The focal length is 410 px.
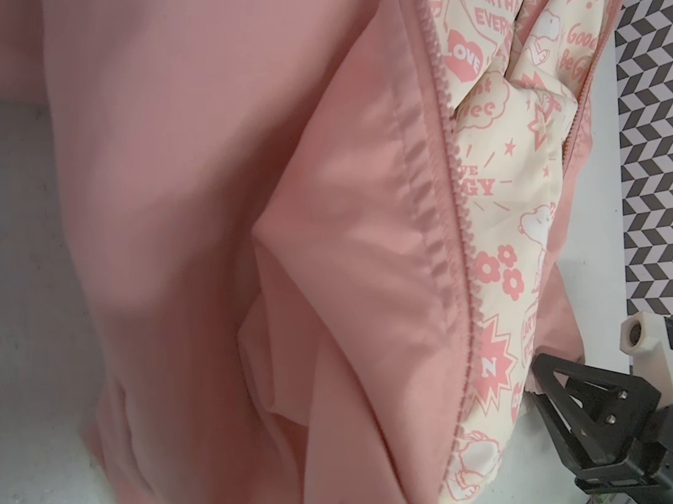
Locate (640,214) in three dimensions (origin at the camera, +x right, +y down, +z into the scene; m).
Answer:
(0.463, -0.056, 0.566)

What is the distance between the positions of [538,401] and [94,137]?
0.936ft

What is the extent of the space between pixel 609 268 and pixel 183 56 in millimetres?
552

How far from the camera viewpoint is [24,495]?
14.0cm

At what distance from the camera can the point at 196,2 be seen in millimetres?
99

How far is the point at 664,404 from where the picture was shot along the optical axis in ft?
0.79

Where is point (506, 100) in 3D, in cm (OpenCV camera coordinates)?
(8.0, -6.5, 18.7)

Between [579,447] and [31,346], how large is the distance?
291 millimetres

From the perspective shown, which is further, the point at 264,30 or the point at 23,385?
the point at 23,385

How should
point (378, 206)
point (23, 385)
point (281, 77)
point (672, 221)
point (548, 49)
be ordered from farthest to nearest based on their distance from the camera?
point (672, 221) > point (548, 49) > point (23, 385) > point (281, 77) > point (378, 206)

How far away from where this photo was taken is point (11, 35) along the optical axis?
141 millimetres

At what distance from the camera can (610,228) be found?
1.675ft

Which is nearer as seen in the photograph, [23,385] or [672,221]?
[23,385]

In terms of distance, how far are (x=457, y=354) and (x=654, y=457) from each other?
224 mm

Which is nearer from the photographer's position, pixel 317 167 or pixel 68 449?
pixel 317 167

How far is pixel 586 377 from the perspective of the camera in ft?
0.82

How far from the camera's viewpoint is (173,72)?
0.10 meters

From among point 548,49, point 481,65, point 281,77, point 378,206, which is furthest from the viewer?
point 548,49

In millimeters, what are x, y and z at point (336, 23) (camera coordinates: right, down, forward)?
(2, -52, 109)

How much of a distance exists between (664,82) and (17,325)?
74.8cm

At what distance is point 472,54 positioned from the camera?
6.59 inches

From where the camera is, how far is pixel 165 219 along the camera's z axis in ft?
0.36
